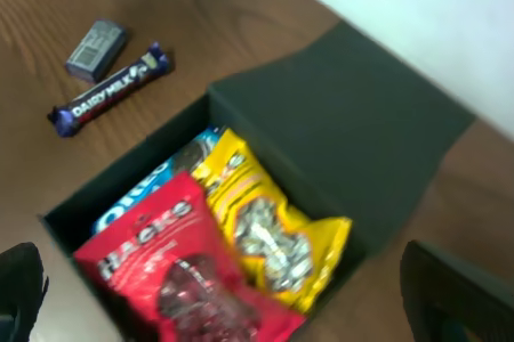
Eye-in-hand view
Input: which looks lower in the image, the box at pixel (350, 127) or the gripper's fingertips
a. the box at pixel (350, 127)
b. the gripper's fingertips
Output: b. the gripper's fingertips
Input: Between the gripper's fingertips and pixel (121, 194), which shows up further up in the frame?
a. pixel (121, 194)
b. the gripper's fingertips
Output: a. pixel (121, 194)
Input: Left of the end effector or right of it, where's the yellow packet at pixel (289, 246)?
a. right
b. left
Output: a. right
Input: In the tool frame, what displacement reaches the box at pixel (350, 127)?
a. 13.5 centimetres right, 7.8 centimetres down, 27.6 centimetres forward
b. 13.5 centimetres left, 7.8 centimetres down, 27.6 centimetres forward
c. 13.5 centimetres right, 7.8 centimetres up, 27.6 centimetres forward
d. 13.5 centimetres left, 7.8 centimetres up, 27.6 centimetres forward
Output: a. 13.5 centimetres right, 7.8 centimetres down, 27.6 centimetres forward
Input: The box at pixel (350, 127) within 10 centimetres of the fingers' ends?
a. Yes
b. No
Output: b. No
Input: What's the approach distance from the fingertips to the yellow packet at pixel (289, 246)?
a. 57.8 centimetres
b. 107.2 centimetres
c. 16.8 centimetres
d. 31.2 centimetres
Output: c. 16.8 centimetres
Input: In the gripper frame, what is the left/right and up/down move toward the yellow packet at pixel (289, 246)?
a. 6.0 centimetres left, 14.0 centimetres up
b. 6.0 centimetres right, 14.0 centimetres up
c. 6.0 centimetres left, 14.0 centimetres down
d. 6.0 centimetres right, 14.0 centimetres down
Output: d. 6.0 centimetres right, 14.0 centimetres down
